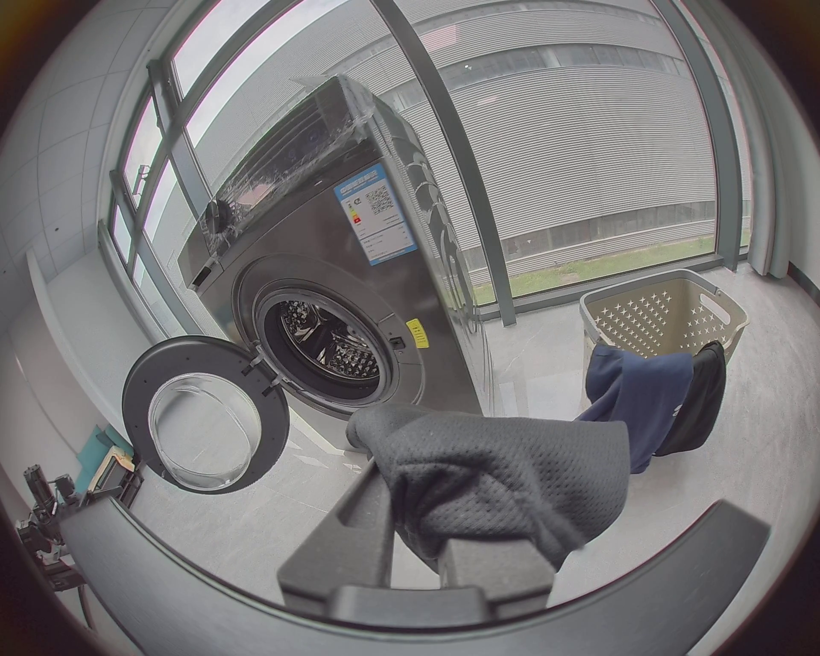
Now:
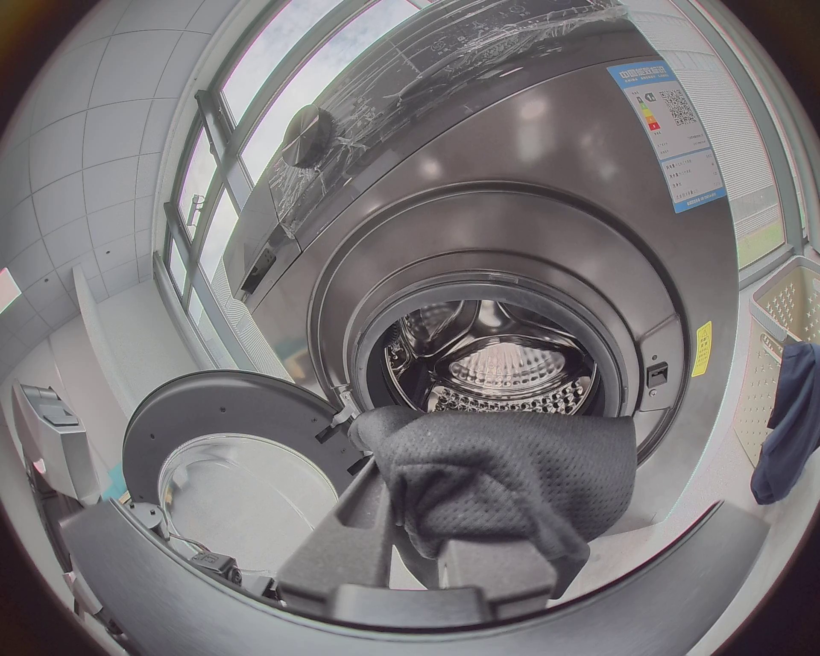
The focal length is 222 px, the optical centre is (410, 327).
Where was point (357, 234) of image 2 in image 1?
[247, 266]
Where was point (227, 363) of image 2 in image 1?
[173, 323]
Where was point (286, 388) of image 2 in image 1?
[224, 344]
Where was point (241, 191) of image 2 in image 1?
[184, 165]
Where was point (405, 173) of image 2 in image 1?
[260, 244]
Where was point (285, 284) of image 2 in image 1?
[218, 284]
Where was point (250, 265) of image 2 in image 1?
[197, 272]
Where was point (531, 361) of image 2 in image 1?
hidden
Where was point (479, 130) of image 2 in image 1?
[283, 229]
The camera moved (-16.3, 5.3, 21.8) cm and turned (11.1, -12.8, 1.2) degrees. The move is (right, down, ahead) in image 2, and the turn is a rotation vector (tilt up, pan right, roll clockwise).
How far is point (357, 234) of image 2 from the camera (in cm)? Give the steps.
In image 1: (247, 266)
Lens distortion: too large to triangulate
Depth ≈ 18.9 cm
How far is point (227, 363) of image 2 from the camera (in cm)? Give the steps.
In image 1: (173, 323)
Lens distortion: too large to triangulate
Depth ≈ 208.4 cm
